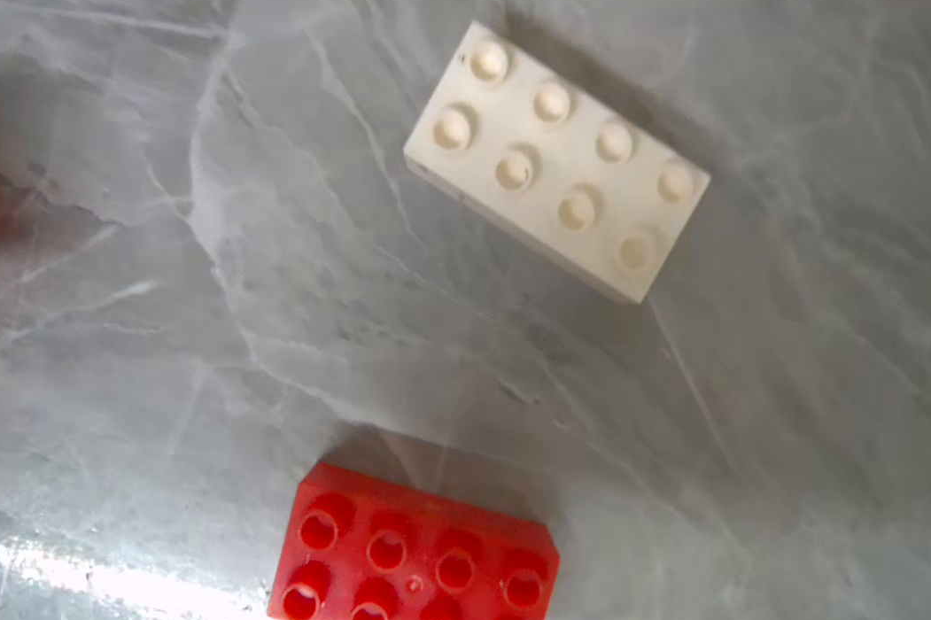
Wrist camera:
1. If this photo were flipped upside down, would the white brick at pixel (556, 165) appear below the loose red brick at pixel (416, 574)?
yes
2. From the camera's view, which side of the white brick at pixel (556, 165) should you push, left or right, to slide it away from the loose red brick at pixel (416, 574)?
left
3. From this camera angle, which side of the white brick at pixel (556, 165) should you search to find the loose red brick at pixel (416, 574): right or left?
left
